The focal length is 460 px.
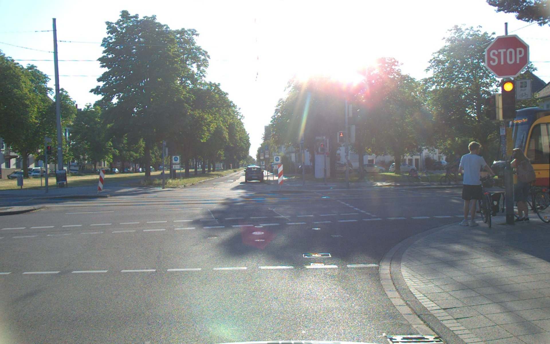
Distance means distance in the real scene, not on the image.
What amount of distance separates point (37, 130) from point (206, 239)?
6513cm

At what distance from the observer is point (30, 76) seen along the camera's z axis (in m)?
60.1

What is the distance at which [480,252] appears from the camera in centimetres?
745

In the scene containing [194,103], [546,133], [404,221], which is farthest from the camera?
[194,103]

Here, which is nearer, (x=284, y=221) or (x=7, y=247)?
(x=7, y=247)

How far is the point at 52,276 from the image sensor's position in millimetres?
6535

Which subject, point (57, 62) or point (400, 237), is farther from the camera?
point (57, 62)

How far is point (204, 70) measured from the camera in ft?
161

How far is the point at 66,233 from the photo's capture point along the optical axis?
10.9m

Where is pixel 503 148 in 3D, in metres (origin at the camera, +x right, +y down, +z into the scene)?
(10.05, -0.89, 20.73)

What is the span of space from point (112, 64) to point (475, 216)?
3364 cm

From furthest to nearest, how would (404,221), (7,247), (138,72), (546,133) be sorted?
(138,72), (546,133), (404,221), (7,247)

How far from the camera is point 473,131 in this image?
3383 cm

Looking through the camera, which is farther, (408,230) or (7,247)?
(408,230)

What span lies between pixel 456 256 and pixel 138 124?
102 ft

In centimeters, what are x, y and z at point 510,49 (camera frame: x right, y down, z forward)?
(513, -253, 1029)

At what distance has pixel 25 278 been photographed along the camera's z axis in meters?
6.45

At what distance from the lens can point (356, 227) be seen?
11.2 metres

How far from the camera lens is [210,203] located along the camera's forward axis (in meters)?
17.6

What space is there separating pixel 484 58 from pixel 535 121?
9931 mm

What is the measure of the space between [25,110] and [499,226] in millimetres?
59463

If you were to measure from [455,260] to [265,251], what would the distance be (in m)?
3.23

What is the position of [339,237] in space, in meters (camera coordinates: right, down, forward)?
(1.26, 1.37, 9.73)
